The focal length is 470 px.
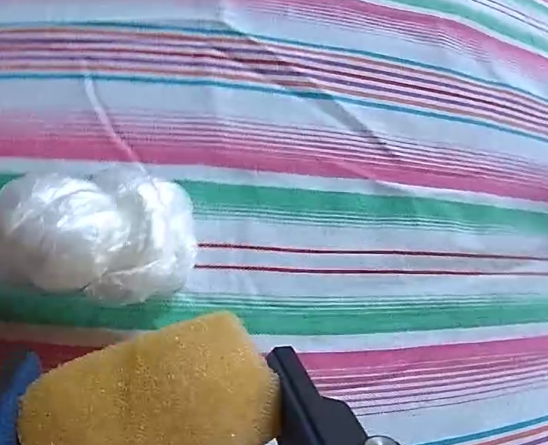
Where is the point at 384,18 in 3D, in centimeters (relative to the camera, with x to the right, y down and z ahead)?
(6.8, -11.3, 24.5)

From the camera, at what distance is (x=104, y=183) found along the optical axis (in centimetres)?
13.9

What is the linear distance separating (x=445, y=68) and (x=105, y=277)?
0.702 feet

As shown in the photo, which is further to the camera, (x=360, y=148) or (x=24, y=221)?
(x=360, y=148)

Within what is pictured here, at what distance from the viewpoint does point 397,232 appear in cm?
19.9

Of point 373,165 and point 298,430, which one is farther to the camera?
point 373,165

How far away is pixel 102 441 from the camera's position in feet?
0.30

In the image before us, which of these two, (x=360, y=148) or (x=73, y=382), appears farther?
(x=360, y=148)

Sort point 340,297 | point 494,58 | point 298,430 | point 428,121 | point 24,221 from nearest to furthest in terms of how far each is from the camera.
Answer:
1. point 298,430
2. point 24,221
3. point 340,297
4. point 428,121
5. point 494,58

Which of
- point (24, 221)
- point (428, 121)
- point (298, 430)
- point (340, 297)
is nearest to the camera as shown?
point (298, 430)

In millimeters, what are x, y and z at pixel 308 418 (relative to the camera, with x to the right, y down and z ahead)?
(9, 40, 91)

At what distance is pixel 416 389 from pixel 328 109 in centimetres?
12.6

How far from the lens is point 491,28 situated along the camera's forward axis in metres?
0.28

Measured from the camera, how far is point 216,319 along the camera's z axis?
115mm

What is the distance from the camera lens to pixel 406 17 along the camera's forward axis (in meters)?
0.25

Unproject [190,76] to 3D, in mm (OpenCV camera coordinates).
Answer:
(-35, -64, 196)

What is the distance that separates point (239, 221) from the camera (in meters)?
0.18

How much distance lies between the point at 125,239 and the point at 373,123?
134 millimetres

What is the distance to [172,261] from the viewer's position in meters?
0.15

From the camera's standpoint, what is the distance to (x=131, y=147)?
0.18m

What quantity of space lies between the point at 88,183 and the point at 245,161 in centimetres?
7.2

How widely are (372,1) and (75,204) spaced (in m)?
0.21
